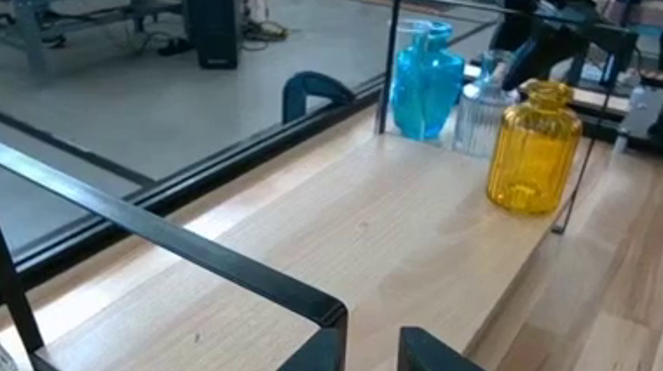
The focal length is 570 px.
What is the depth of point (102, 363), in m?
0.311
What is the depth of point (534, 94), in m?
0.434
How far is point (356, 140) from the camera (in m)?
0.676
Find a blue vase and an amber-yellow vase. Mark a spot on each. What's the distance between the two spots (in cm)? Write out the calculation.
Blue vase: at (428, 80), depth ~ 63.7 cm
Amber-yellow vase: at (539, 129), depth ~ 43.2 cm
Gap across the image ~ 11.2 cm
Depth gap = 63.7 - 43.2 = 20.5 cm
Distance = sqrt(gap across the image**2 + depth gap**2) = sqrt(11.2**2 + 20.5**2) = 23.4 cm
